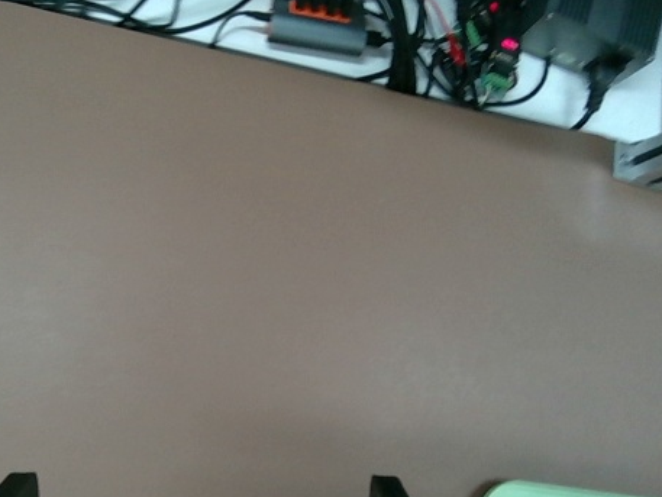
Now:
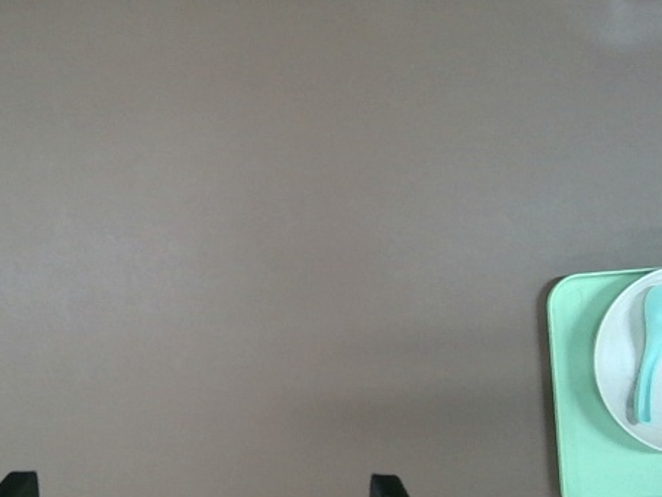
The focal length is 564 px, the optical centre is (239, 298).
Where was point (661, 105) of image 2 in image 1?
[624, 312]
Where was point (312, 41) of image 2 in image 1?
[278, 143]
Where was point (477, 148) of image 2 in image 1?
[433, 310]
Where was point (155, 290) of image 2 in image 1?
[11, 388]
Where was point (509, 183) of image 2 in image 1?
[460, 357]
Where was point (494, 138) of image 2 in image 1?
[453, 303]
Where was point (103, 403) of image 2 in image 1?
out of view
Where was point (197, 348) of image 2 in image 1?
[45, 476]
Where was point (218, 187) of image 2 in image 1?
[126, 279]
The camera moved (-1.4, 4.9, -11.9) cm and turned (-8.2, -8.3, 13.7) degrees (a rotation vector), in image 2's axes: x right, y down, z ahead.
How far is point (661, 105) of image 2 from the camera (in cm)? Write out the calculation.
In image 1: (624, 312)
Lens distortion: small
With the camera's turn undone = (624, 312) rotated by (8.2, 8.3, -13.7) degrees = (748, 112)
Disparity in x = 748 - 661 = 87 px
Pixels from centre = 748 - 239 = 509 px
Depth = (focal length * move right - pixels from centre * move ahead) / disparity = (564 * (-1.4) - 509 * (-11.9)) / 87 = (-789.6 - (-6057.1)) / 87 = 5267.5 / 87 = 60.5 cm
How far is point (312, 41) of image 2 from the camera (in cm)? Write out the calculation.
In image 1: (278, 143)
Lens distortion: small
With the camera's turn undone = (278, 143) rotated by (8.2, 8.3, -13.7) degrees = (314, 34)
Disparity in y = 34 - 41 = -7 px, too small to triangulate
Estimated depth ≈ 61.1 cm
